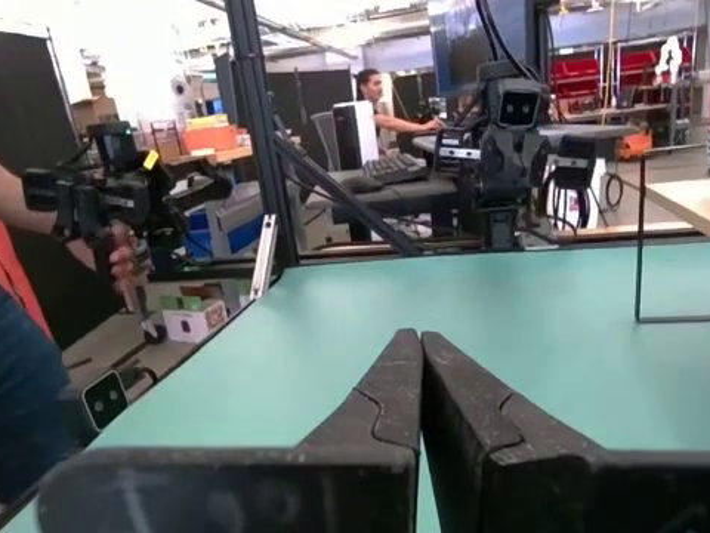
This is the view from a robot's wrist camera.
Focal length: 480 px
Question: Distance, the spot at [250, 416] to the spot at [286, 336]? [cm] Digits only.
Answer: 16.5

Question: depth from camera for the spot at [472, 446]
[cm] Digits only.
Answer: 6.4

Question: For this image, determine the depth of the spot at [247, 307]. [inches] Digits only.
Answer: 27.6

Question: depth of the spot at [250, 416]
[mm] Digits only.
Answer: 431

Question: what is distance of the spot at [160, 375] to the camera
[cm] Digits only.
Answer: 54.1

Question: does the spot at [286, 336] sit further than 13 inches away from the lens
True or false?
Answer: true

